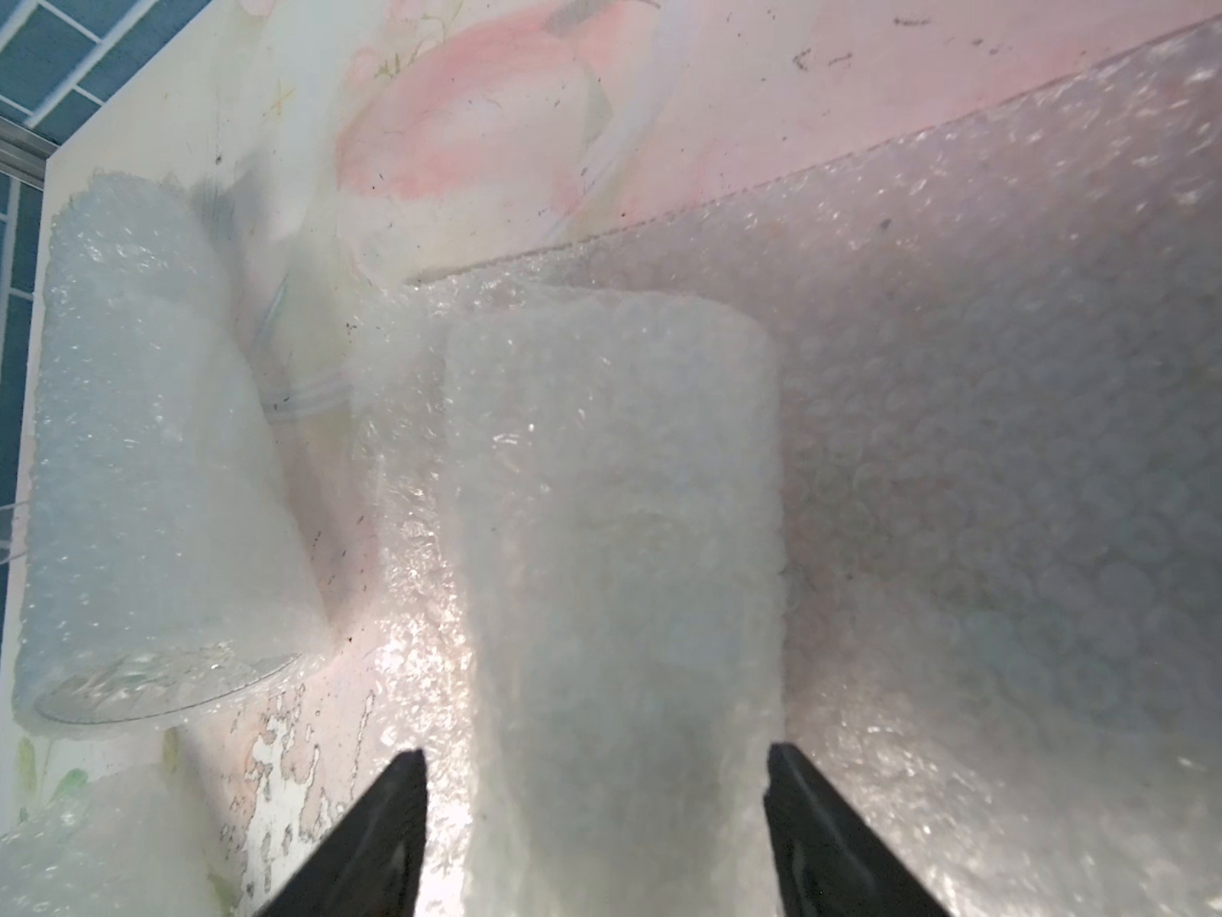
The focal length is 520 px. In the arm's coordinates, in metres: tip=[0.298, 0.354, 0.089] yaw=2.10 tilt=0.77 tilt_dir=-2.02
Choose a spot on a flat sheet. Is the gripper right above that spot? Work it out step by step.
Flat sheet: pixel (1035, 396)
Where the gripper would land: (699, 685)
Offset right in the image ≈ 0.088 m
Offset up in the image ≈ 0.076 m
Image right, in the arm's axes = (cos(yaw), sin(yaw)) = (cos(2.10), sin(2.10)) = (-0.505, 0.863)
Image up, in the arm's axes = (-sin(yaw), cos(yaw)) = (-0.863, -0.505)
Move = offset right × image right + offset up × image up = 0.088 × (-0.505, 0.863) + 0.076 × (-0.863, -0.505) = (-0.110, 0.038) m
Goal = tip + move = (0.298, 0.354) + (-0.110, 0.038) = (0.188, 0.392) m
Length of the move = √((-0.110)² + 0.038²) = 0.116 m
Lined up (within 0.02 m)? 0.116 ≥ 0.02, so no
